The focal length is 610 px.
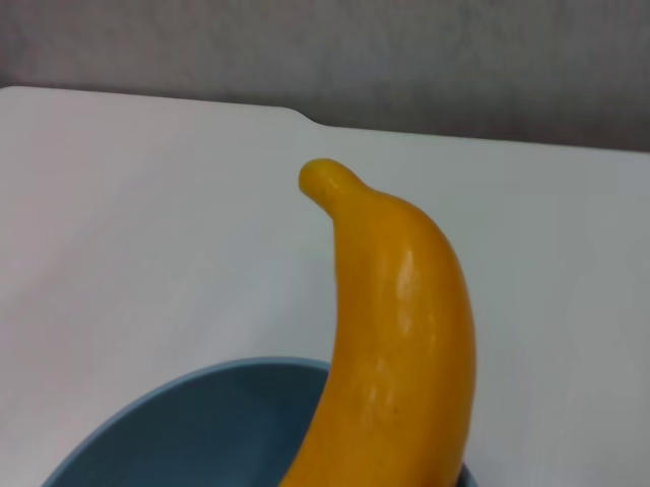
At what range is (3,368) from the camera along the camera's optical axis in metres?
0.373

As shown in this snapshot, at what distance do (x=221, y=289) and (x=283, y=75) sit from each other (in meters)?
0.253

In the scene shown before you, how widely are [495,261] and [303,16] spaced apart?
0.902 feet

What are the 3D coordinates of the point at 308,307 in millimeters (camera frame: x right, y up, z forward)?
(-14, -38, 370)

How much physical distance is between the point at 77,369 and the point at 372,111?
327 millimetres

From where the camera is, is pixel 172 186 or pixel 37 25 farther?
pixel 37 25

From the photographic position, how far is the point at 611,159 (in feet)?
1.419

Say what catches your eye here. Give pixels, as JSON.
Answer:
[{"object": "bowl", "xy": [202, 426]}, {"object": "banana", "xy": [400, 334]}]

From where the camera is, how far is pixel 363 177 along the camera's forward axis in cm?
46.8

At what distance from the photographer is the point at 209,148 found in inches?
21.35

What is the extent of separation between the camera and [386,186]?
0.454 meters

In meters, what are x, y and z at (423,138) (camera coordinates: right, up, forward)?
(0.073, 0.086, 0.496)

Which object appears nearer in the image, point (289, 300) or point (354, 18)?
point (289, 300)

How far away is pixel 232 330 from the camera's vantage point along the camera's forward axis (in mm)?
366

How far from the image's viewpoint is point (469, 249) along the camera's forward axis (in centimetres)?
38.6

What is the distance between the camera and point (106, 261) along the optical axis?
440mm

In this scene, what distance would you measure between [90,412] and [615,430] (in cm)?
26.4

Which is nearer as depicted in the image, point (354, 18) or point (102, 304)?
point (102, 304)
